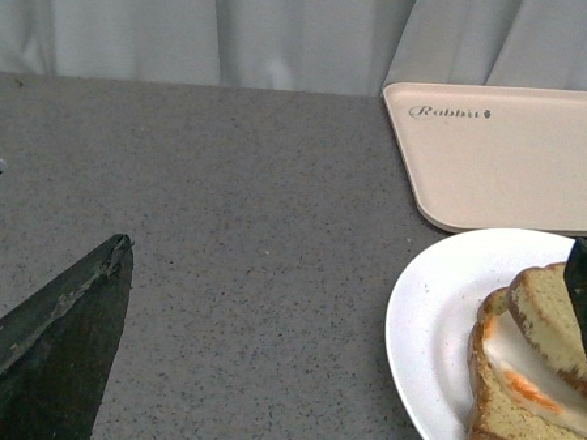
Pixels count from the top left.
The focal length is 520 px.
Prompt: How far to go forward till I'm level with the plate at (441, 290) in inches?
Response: 7.5 in

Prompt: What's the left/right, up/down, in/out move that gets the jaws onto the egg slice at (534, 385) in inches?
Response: 4.7 in right, 7.2 in down, 4.1 in forward

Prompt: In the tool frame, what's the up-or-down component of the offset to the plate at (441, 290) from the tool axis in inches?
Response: 7.7 in down

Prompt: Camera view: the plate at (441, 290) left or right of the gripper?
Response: right

